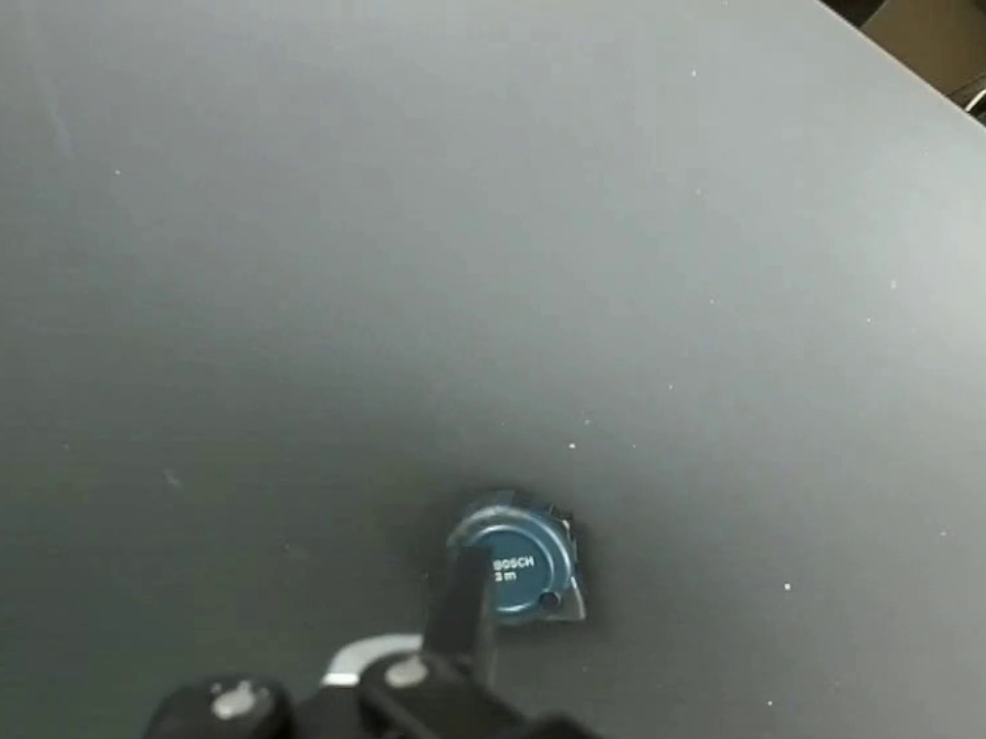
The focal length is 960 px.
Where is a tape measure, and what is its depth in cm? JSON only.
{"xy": [531, 566], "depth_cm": 42.7}
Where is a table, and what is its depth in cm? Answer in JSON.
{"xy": [784, 330], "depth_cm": 43.4}
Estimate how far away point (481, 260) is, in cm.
43.7
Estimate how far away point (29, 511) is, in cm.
47.5
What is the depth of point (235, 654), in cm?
48.1
